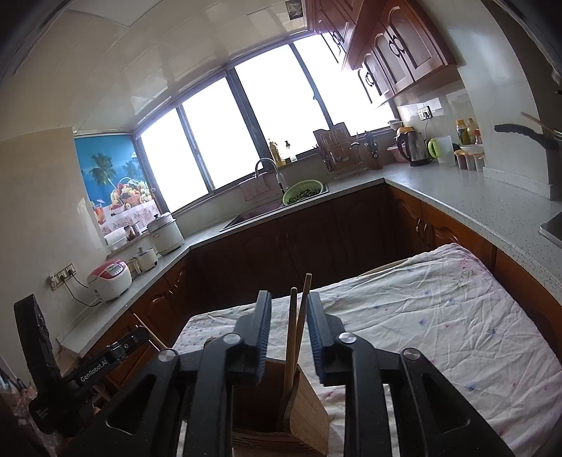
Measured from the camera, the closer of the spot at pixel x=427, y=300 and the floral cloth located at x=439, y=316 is the floral cloth located at x=439, y=316.
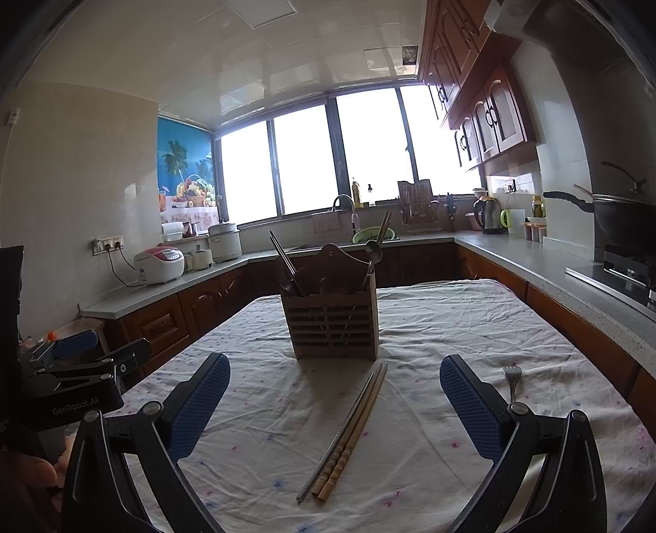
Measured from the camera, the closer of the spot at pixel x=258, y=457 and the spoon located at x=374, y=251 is the spot at pixel x=258, y=457.
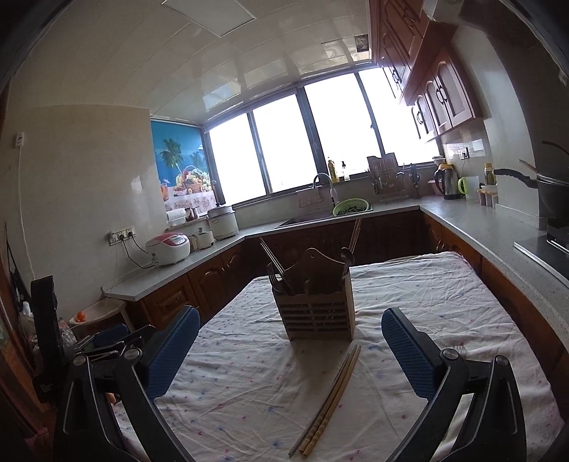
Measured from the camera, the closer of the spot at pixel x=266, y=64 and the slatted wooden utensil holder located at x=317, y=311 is the slatted wooden utensil holder located at x=317, y=311.
